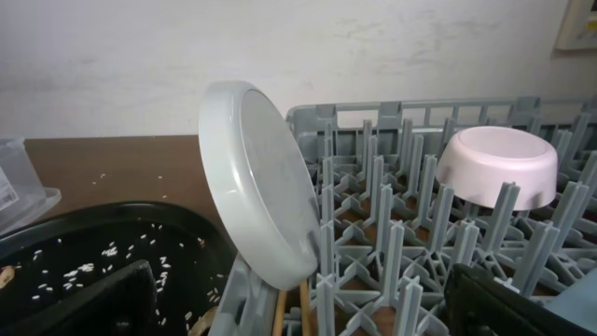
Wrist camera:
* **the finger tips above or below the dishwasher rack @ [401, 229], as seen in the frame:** Below.
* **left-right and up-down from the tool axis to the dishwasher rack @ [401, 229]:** Right: 0.08 m, down: 0.07 m.
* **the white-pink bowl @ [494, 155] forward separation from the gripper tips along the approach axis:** 0.21 m.
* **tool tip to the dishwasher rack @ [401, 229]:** 0.15 m.
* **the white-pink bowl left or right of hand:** Right.
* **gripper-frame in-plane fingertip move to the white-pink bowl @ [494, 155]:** Right: 0.20 m, down: 0.04 m.
